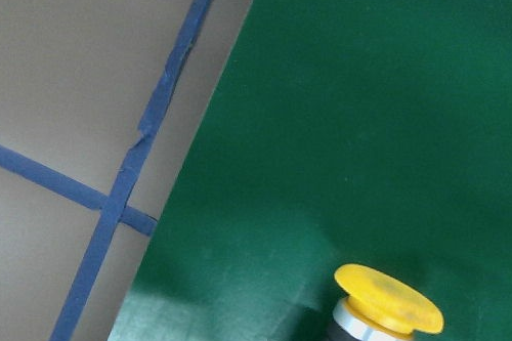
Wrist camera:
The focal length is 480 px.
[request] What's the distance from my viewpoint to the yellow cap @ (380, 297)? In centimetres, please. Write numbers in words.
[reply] Sixteen centimetres
